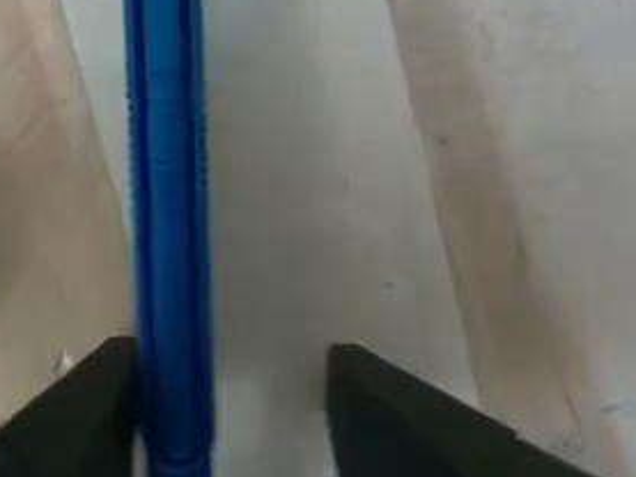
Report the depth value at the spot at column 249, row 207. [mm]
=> 107 mm, roughly.
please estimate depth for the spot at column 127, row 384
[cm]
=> 8.9 cm from the camera.
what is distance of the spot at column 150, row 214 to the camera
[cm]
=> 9.0 cm or so.
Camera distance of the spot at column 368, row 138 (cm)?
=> The depth is 10.9 cm.
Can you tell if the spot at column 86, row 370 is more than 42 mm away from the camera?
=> yes
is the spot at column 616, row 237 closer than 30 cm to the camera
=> yes
